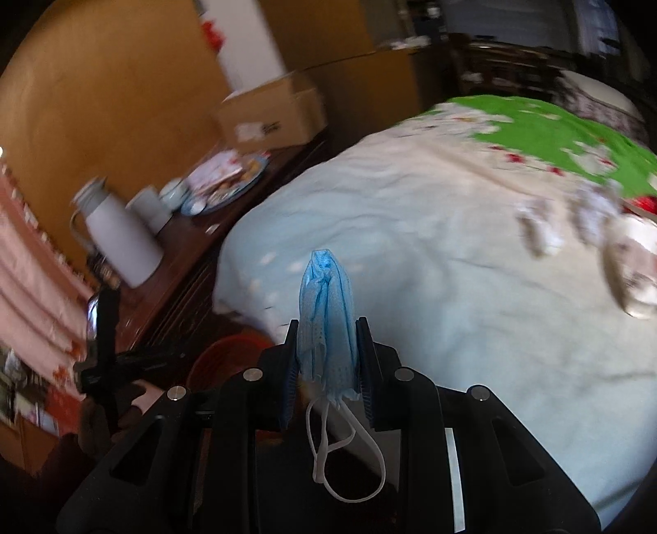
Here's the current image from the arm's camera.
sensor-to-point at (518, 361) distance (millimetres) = 130
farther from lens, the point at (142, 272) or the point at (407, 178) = point at (142, 272)
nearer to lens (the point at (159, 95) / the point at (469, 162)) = point at (469, 162)
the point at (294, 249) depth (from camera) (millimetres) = 276
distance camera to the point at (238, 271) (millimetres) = 318
